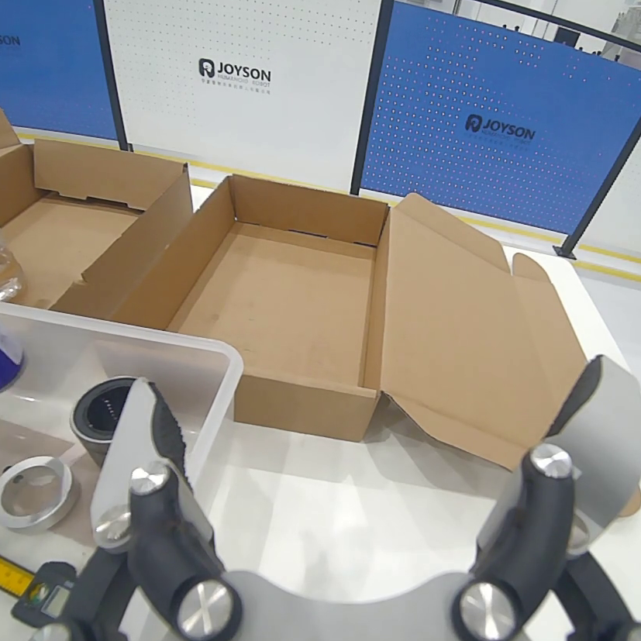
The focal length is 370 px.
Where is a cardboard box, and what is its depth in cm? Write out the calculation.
Location: (339, 299)
Opposite edges: (91, 267), (582, 351)
Apparent size = √((582 - 91)² + (351 - 267)²) = 498 px
True size ≈ 52.8 cm
Depth = focal length · true size / apparent size = 370 · 52.8 / 498 = 39.2 cm
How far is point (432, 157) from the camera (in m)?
2.172
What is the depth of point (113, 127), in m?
2.209
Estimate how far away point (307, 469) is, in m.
0.294
